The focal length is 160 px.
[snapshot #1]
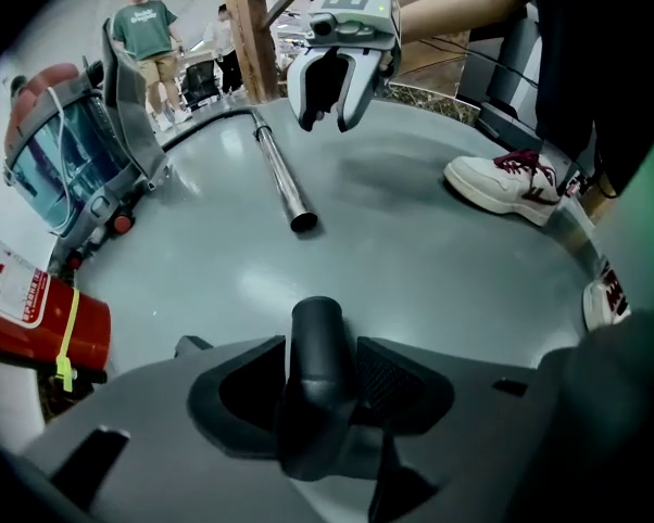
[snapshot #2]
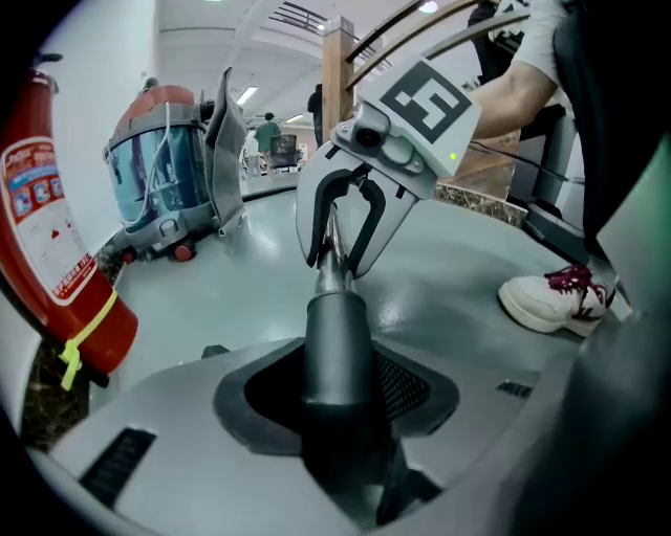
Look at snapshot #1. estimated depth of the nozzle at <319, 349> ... 85 mm
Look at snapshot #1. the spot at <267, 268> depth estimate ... 166 mm
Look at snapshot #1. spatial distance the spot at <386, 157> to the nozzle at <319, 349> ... 339 mm
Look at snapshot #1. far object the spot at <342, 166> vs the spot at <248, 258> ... the spot at <342, 166>
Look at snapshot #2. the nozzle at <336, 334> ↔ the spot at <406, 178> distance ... 137 mm
